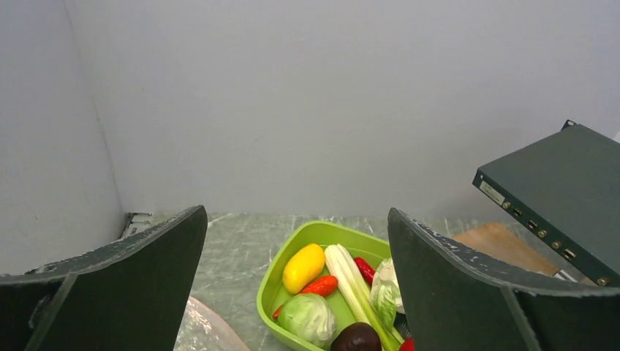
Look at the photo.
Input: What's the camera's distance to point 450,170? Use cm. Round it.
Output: 80 cm
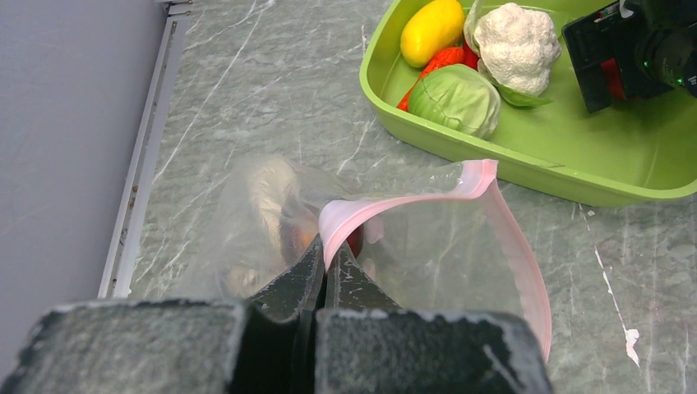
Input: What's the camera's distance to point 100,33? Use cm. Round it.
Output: 46 cm
